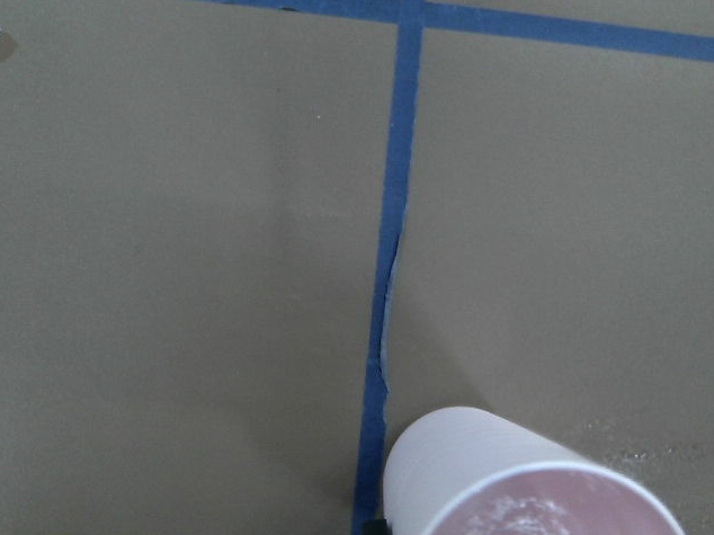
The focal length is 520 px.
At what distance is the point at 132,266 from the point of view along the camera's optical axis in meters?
0.20

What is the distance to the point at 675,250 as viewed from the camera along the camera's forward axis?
21.0 centimetres

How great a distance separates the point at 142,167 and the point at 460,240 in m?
0.12

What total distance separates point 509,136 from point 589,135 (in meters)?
0.03

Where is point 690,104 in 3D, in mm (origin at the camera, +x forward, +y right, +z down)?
(211, 134, -66)

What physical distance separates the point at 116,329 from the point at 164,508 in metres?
0.07

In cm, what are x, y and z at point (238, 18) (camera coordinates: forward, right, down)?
(20.1, -4.5, -9.5)

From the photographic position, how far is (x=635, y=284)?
0.21 m

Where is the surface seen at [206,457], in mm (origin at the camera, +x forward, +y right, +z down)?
(200, -58, 73)

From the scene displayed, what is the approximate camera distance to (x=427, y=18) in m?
0.20

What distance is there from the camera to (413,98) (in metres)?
0.20

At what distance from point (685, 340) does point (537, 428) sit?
0.228 feet

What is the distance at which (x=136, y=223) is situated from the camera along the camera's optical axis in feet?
0.65

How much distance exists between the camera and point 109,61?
0.20 metres

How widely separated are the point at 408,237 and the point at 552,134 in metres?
0.07

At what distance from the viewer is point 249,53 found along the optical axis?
0.20 m

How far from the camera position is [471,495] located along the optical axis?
0.15 m

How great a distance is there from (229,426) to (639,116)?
0.20 meters
